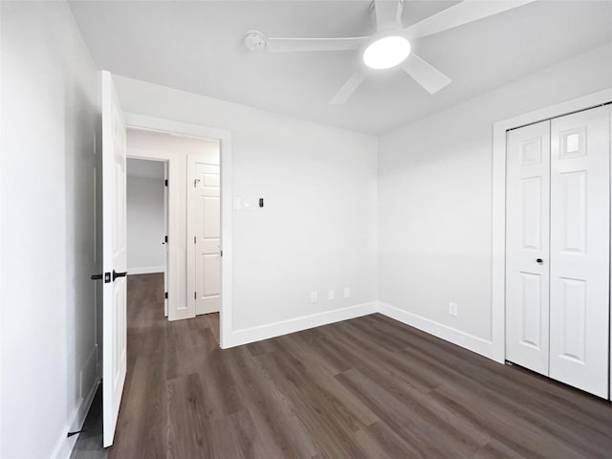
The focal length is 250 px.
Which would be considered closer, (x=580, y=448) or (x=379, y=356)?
(x=580, y=448)

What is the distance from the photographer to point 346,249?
3.28 metres

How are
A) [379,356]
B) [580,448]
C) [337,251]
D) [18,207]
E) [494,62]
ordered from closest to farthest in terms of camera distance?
[18,207], [580,448], [494,62], [379,356], [337,251]

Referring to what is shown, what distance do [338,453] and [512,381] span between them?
5.10 ft

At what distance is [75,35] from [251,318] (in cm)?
249

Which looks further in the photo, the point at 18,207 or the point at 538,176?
the point at 538,176

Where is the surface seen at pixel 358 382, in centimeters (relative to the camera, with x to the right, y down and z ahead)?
(40, 117, 196)

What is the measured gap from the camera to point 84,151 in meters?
1.63

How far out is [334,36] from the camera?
1592mm

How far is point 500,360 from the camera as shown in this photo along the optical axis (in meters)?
2.22

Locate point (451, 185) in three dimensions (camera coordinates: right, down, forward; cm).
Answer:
(150, -45, 262)

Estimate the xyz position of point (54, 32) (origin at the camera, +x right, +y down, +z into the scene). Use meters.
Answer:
(-1.21, -0.95, 1.23)

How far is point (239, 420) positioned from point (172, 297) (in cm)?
210

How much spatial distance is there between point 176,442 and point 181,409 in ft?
0.86

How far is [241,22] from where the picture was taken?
1503mm

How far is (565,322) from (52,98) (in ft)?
11.4

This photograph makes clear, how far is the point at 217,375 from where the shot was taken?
2.04 m

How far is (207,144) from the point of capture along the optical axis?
340 cm

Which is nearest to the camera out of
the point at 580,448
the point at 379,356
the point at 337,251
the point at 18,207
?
the point at 18,207

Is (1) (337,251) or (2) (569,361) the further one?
(1) (337,251)

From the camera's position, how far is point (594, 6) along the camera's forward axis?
1.40 meters

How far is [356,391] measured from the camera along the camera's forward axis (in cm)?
184

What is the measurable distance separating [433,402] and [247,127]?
279cm
